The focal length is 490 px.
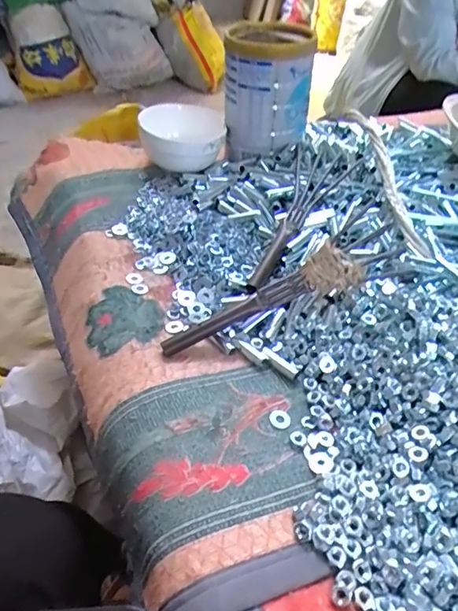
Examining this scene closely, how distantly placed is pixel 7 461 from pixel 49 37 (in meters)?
1.804

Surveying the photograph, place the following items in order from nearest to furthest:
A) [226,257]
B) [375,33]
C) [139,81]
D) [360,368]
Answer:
[360,368], [226,257], [375,33], [139,81]

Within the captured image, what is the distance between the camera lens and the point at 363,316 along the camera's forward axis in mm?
474

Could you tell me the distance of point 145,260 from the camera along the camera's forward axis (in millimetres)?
588

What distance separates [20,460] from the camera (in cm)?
71.1

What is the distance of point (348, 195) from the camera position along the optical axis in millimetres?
658

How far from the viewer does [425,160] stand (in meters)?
0.730

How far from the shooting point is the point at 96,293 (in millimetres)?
540

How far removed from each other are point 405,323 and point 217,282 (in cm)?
20.1

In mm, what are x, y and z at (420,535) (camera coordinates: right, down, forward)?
(138, 165, 353)

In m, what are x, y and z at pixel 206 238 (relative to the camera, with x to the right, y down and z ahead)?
(-0.027, -0.081, 0.589)

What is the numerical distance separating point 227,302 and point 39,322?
72.4 centimetres

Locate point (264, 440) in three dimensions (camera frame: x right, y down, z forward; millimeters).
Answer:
(30, 115, 418)

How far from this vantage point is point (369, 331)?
0.468 m

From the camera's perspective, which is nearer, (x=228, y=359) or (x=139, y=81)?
(x=228, y=359)

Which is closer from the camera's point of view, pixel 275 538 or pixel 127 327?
pixel 275 538

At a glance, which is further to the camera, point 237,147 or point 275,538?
point 237,147

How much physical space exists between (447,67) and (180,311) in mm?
1051

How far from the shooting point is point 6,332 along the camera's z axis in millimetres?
1037

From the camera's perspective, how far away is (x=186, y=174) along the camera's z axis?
2.343 feet

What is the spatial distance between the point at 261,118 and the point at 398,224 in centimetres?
24.8

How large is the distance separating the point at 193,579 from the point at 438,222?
505 millimetres

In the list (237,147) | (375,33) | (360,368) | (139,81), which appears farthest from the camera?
(139,81)
